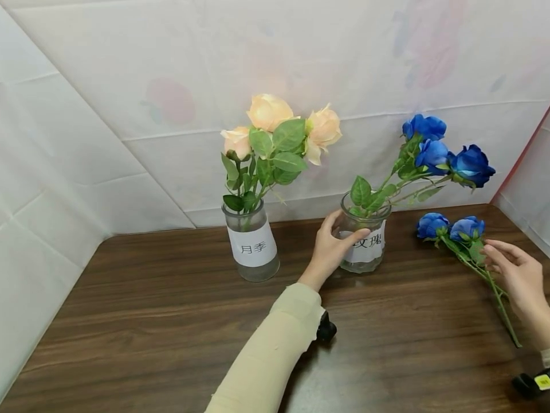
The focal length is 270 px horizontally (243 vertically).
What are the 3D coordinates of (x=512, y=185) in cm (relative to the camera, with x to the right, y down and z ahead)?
(61.3, -6.0, 60.8)

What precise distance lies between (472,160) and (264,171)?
30.2 centimetres

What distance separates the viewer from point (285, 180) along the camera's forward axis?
45.2 cm

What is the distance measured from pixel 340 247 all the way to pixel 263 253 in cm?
14.4

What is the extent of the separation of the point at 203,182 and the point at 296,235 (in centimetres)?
24.9

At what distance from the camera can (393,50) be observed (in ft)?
1.291

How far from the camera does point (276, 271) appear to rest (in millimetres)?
578

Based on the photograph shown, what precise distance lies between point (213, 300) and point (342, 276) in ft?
0.846

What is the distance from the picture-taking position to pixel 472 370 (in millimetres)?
384

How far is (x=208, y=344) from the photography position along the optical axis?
1.568 ft

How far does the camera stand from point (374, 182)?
59.8 cm

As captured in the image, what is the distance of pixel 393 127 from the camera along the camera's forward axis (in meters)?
0.497

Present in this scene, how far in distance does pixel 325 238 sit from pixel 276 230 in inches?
8.49

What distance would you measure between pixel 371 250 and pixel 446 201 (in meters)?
0.338

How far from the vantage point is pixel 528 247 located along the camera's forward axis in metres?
0.547

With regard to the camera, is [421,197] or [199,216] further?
[199,216]

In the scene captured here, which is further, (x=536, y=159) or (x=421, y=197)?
(x=536, y=159)

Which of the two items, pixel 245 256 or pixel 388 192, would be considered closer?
pixel 388 192

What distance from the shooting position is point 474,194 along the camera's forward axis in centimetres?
63.1

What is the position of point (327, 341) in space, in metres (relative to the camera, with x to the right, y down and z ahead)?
(0.084, 0.239, 0.425)

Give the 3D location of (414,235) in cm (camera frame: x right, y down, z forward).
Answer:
(33.3, 7.7, 60.5)
